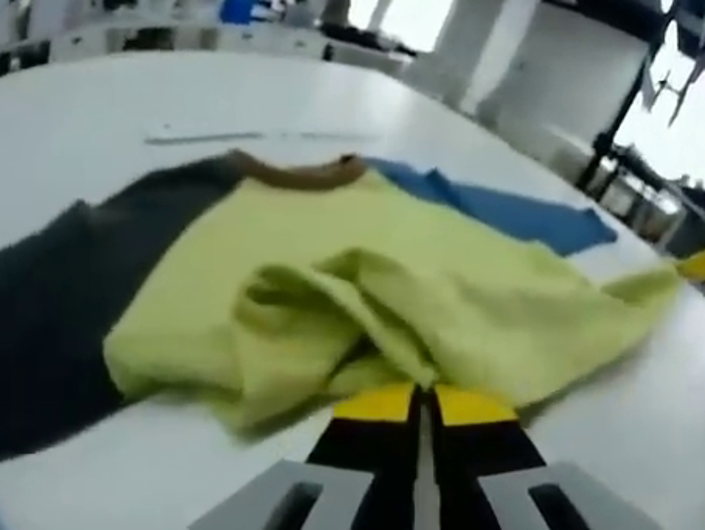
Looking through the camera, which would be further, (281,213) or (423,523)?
(281,213)

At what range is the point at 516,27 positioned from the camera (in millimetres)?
3035

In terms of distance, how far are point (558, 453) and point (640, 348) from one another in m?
0.171

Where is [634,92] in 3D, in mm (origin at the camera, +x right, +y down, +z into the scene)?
(711, -455, 533)

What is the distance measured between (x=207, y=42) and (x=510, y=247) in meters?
2.461

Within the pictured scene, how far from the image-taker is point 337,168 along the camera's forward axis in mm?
283

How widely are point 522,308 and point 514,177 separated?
393mm

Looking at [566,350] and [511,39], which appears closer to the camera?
[566,350]

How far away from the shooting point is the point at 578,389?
15.9cm

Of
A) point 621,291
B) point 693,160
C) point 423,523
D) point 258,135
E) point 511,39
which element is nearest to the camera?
point 423,523

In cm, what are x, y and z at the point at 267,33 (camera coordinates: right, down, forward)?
(-63.4, -145.4, 170.9)

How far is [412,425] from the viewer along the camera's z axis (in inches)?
3.43

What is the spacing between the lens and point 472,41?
10.430ft

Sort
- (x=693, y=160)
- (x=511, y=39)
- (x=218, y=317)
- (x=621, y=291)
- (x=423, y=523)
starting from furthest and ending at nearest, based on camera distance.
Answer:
(x=511, y=39) > (x=693, y=160) > (x=621, y=291) > (x=218, y=317) > (x=423, y=523)

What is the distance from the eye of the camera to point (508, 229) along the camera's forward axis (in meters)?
0.303

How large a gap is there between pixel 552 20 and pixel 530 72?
0.952 meters

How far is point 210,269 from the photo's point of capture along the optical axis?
0.165 meters

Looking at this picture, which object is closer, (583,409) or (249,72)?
(583,409)

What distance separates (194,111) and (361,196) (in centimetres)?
24.9

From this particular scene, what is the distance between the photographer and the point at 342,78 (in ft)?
2.333

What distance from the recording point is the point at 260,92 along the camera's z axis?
0.447 meters

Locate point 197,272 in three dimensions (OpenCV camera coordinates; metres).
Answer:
(-0.083, 0.005, 0.161)

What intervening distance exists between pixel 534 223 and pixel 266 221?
0.987 ft
